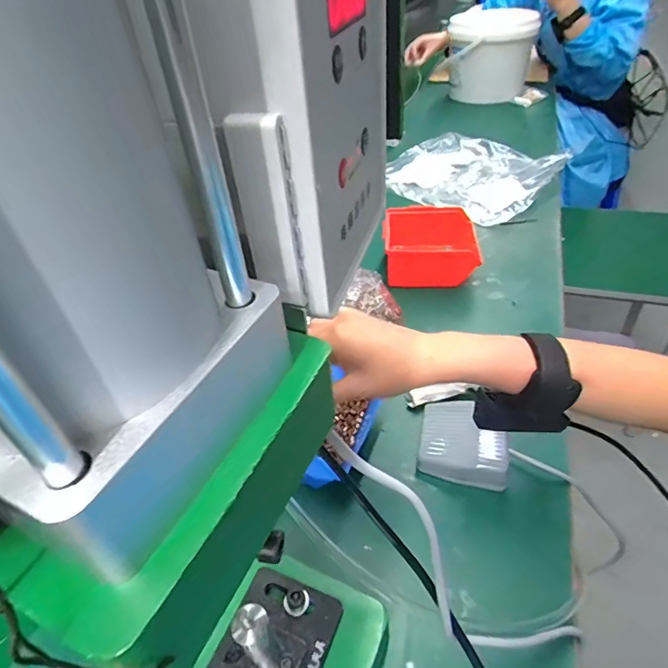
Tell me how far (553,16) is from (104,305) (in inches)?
68.79

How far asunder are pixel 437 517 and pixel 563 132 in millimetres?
1454

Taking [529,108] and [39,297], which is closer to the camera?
[39,297]

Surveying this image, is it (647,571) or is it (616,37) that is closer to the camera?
(647,571)

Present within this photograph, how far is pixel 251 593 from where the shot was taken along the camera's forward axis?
0.32 m

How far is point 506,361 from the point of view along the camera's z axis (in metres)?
0.34

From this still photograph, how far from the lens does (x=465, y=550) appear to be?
16.40 inches

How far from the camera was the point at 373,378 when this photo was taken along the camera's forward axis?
336 millimetres

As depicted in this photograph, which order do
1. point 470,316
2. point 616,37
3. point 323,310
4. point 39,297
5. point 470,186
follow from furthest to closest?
point 616,37 > point 470,186 > point 470,316 > point 323,310 > point 39,297

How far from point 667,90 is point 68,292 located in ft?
7.85

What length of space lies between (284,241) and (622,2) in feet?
5.87

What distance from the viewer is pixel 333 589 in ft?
1.06

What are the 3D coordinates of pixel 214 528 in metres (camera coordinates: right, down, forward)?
(-0.027, 0.044, 0.105)

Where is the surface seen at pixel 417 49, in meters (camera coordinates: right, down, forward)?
(0.270, -0.920, 1.462)

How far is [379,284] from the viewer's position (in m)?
0.57

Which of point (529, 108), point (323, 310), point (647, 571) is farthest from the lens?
point (529, 108)

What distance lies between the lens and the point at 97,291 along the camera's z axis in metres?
0.08

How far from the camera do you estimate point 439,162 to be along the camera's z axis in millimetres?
963

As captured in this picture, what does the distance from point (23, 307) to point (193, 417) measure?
42mm

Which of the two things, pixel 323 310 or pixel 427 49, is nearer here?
pixel 323 310

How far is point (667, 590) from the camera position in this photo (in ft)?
1.57

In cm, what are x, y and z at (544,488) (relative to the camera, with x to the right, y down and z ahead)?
(19.5, 14.2, 42.4)

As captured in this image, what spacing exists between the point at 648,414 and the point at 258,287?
1.042ft
